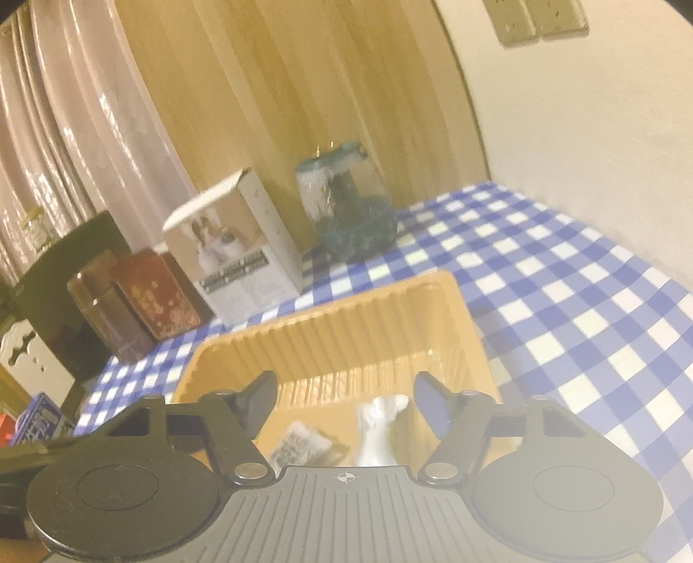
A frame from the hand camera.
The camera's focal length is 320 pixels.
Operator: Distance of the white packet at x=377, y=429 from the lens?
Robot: Looks like 21.8 centimeters.
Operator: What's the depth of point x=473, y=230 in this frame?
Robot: About 42.3 centimeters from the camera.
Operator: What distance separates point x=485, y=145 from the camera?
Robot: 50.8 centimeters from the camera.
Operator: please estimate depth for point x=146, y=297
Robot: Estimated at 45.9 centimeters.
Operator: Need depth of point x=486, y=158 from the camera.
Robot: Roughly 52.7 centimeters from the viewpoint.
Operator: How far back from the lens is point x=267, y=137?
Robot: I'd estimate 46.0 centimeters.
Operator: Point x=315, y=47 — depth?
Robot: The camera is 39.3 centimeters from point x=315, y=47.
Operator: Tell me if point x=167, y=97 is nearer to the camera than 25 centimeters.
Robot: no
